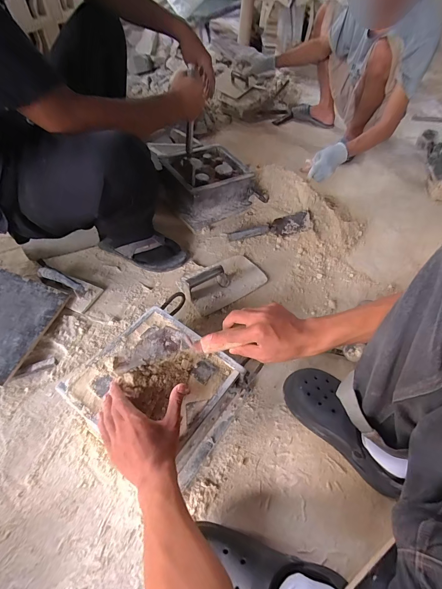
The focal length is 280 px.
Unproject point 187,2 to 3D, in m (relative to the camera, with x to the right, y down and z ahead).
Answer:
(-0.209, -1.831, 1.877)

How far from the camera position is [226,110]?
140.4 cm

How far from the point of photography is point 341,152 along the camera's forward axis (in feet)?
3.188

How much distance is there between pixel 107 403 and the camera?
1.459 feet

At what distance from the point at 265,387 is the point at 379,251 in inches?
25.65

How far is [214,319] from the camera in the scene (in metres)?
0.737

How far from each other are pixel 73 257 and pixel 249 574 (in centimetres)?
82.7

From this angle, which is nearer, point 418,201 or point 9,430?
point 9,430

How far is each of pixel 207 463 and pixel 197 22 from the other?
2.521 meters

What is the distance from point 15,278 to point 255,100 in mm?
1328

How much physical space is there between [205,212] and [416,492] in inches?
33.28

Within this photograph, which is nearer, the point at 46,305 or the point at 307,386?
the point at 307,386

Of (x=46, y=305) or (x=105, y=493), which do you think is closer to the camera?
(x=105, y=493)

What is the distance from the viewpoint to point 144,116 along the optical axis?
2.098 feet

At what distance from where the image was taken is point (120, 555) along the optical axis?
0.446 metres

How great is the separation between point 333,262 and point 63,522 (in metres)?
0.897

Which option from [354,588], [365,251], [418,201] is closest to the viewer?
[354,588]

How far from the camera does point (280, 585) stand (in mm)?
346

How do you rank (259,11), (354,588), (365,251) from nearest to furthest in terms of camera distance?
(354,588), (365,251), (259,11)

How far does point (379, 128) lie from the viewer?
1.016 meters

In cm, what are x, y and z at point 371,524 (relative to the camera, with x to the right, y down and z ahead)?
(25.6, 39.1, 45.9)

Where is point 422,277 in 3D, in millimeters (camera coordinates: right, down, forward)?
(194, -16, 269)

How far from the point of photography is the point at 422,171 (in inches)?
50.77
